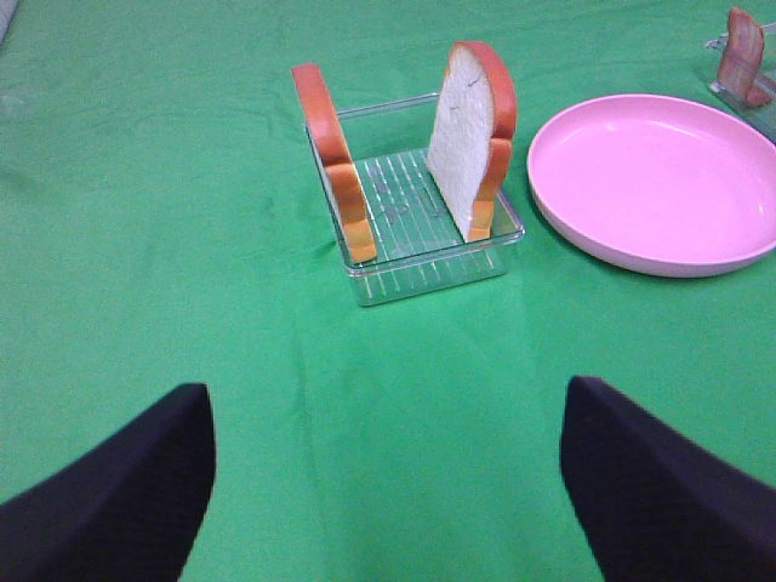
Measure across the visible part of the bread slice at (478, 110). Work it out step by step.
True size ≈ 13.7 cm
Endpoints: (456, 222), (491, 47)
Size in pixels = √((491 − 456)² + (222 − 47)²) = 178 px
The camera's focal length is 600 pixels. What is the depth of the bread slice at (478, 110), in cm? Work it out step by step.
Depth = focal length × true size / size in pixels = 600 × 13.7 / 178 = 46.2 cm
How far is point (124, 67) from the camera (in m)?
0.69
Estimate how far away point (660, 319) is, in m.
0.43
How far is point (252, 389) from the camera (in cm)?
40.8
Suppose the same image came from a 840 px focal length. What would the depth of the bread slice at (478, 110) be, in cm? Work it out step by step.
Depth = focal length × true size / size in pixels = 840 × 13.7 / 178 = 64.7 cm
